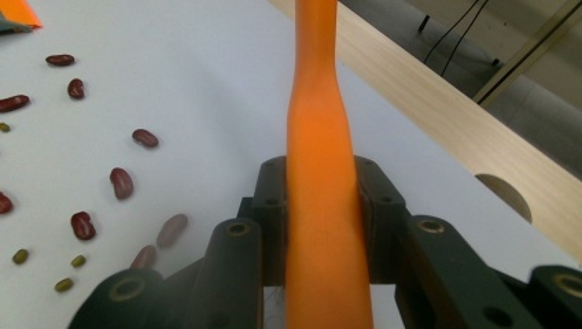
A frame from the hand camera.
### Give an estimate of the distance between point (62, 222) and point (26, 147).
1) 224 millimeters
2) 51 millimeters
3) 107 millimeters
2) 51 millimeters

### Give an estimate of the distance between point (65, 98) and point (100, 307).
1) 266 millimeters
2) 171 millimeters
2) 171 millimeters

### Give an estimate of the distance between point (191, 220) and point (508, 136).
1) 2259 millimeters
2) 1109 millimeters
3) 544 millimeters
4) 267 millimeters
4) 267 millimeters

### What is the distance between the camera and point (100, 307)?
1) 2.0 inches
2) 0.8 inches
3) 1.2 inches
1) 2.0 inches

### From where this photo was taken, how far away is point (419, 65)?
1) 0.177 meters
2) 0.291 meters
2) 0.291 meters

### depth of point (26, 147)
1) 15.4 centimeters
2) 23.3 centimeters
1) 15.4 centimeters

